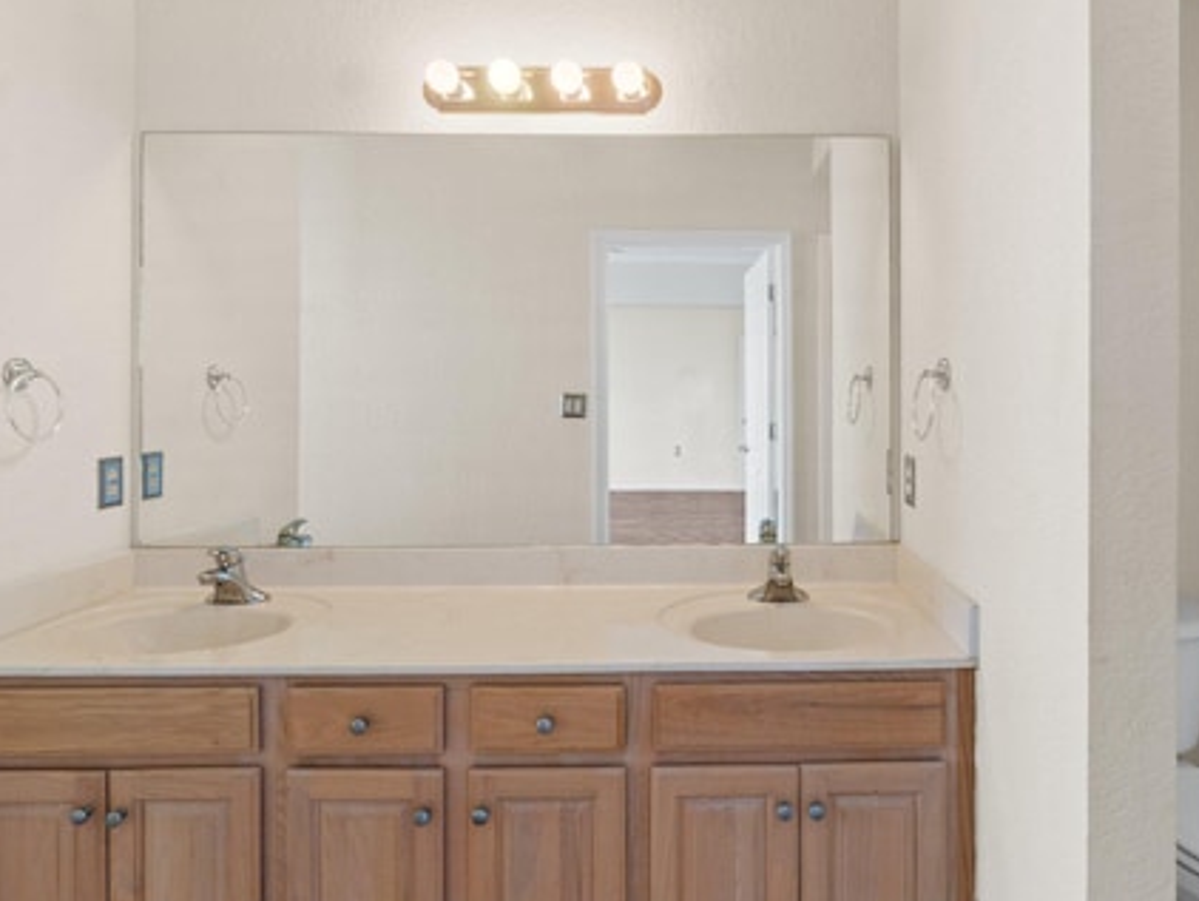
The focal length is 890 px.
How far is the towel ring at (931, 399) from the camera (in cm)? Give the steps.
Edge pixels: (939, 358), (921, 441)
True span ≈ 18.2 cm
Span in the image = √((939 − 921)² + (441 − 358)²) = 85 px
Depth = focal length × true span / span in the image = 890 × 18.2 / 85 = 190.6 cm
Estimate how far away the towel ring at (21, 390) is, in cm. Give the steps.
Edge pixels: (26, 358), (26, 443)
True span ≈ 17.3 cm
Span in the image = 443 − 358 = 85 px
Depth = focal length × true span / span in the image = 890 × 17.3 / 85 = 181.1 cm
